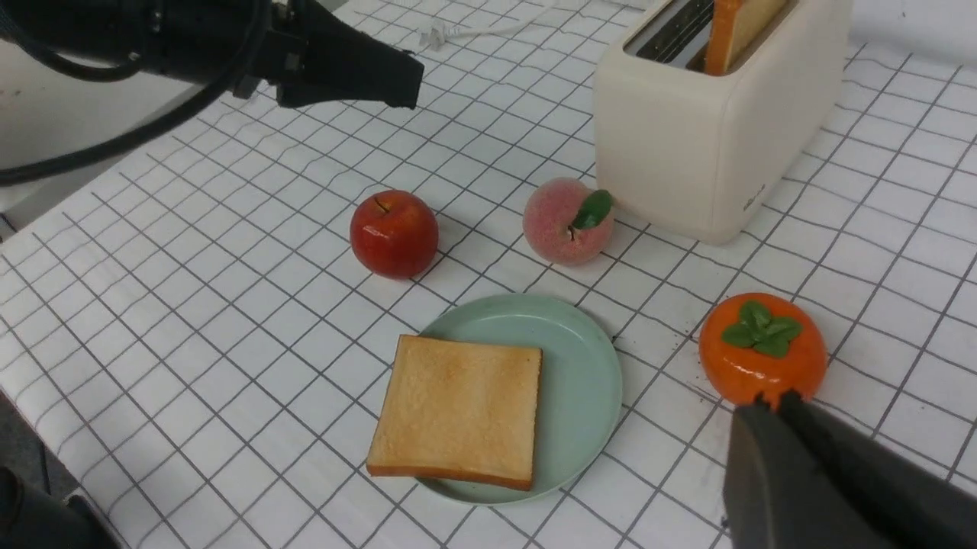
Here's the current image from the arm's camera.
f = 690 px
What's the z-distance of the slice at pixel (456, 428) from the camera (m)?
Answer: approx. 0.509 meters
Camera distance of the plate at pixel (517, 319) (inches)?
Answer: approx. 23.9 inches
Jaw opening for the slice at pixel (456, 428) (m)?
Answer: approx. 0.116 meters
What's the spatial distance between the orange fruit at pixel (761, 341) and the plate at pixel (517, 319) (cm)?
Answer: approx. 21.2 centimeters
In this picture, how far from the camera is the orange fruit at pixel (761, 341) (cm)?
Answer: approx. 47.2 centimeters
